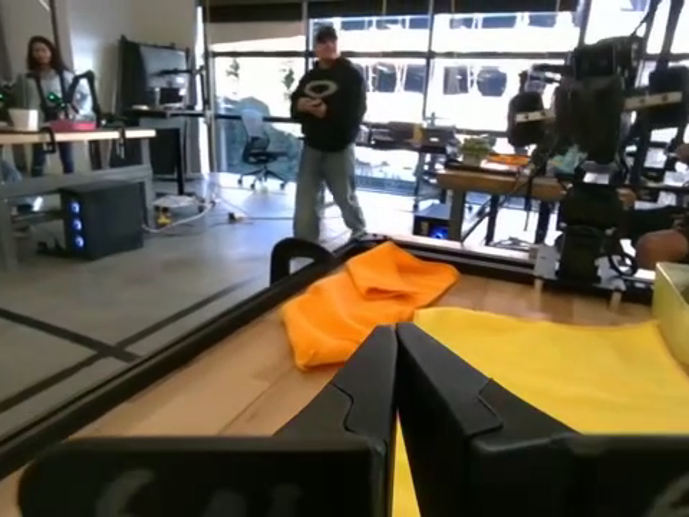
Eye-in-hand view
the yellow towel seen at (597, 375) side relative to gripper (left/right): right
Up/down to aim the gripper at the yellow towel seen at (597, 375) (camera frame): down
